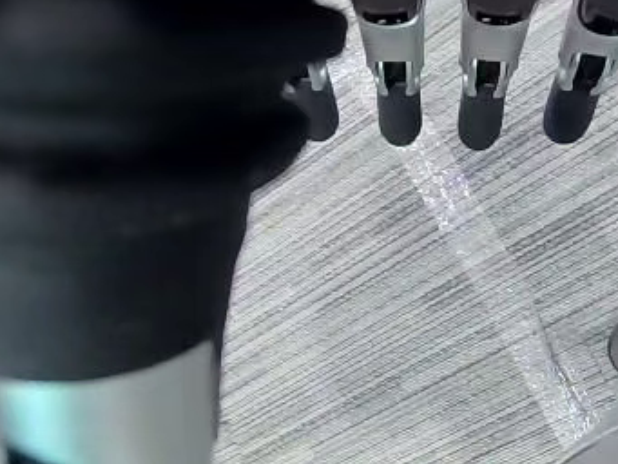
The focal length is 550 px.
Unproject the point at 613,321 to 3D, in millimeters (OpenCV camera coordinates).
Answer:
(293, 87, 492)

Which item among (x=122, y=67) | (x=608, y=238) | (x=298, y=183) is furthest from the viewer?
(x=298, y=183)

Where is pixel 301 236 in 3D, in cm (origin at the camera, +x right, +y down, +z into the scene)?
(-0.7, 0.5, 66.8)

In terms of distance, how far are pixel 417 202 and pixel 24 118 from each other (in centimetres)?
56.5

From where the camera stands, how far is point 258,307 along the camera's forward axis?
2.283ft

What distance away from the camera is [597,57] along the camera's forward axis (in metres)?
0.132

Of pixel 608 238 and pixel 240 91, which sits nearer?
pixel 240 91

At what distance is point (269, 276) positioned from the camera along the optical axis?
68.9cm

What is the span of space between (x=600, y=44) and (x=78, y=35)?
4.78 inches

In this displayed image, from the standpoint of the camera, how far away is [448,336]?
0.573 meters

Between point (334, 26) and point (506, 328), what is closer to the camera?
point (334, 26)

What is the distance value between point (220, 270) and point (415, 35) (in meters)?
0.104

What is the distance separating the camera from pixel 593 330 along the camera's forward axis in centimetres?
50.0

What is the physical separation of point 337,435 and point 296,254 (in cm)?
21.7

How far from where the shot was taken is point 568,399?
50.9cm

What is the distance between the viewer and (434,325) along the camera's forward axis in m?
0.581

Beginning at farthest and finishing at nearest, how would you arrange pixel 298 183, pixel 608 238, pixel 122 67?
pixel 298 183
pixel 608 238
pixel 122 67

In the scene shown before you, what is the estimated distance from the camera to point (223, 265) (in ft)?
0.209

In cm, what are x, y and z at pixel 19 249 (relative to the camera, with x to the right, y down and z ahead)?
(-2.5, 0.2, 5.3)

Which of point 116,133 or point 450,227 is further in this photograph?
point 450,227

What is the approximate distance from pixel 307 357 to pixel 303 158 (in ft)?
0.781

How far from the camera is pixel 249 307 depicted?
70.3 centimetres

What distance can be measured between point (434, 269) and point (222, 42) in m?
0.553
